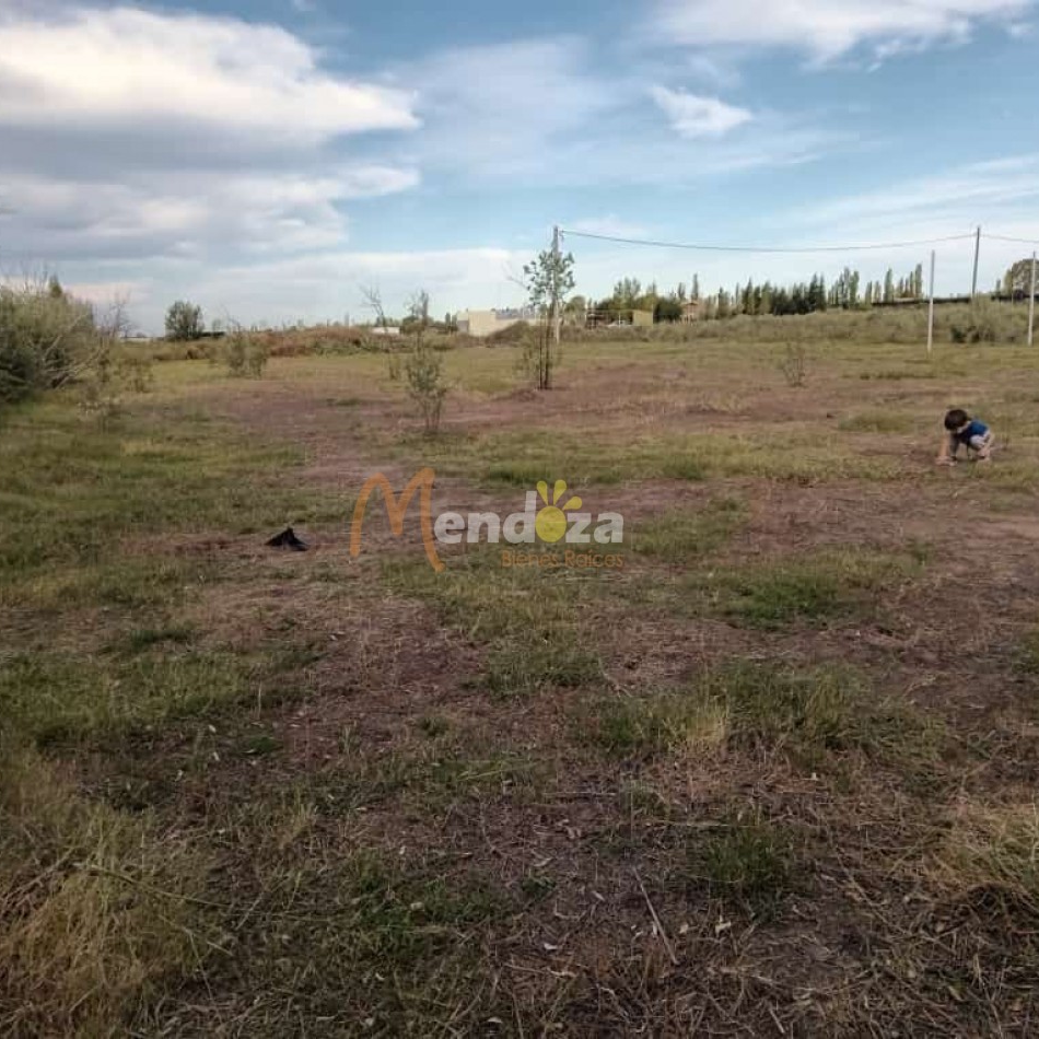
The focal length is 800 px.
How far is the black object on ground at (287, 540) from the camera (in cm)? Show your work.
Endpoints: (266, 541), (308, 547)
Actual size ≈ 27.2 cm
Apparent size = √((308 − 266)² + (547 − 541)²) = 42 px
Depth = focal length × actual size ÷ apparent size = 800 × 27.2 ÷ 42 = 518.1 cm
